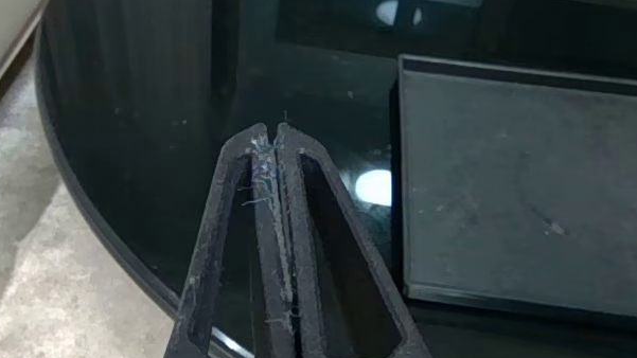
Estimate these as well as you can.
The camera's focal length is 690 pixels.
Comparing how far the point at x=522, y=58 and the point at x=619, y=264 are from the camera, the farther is the point at x=522, y=58.
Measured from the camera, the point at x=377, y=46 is 66.1 cm away.
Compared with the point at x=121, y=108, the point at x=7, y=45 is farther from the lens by 52.5 cm.
